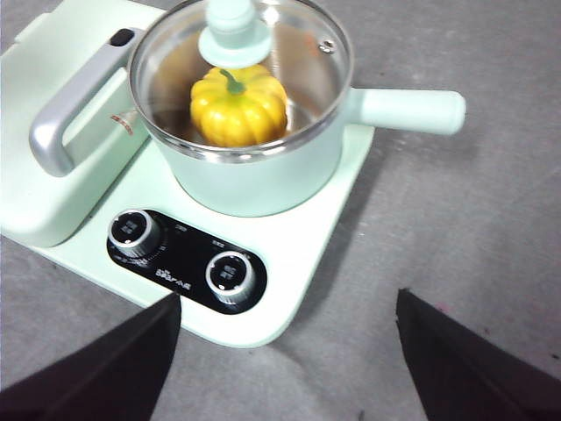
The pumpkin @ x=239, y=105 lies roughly 22.4 centimeters from the fingertips.
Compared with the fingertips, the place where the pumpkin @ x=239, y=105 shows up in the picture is higher.
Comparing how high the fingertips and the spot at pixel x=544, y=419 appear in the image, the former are higher.
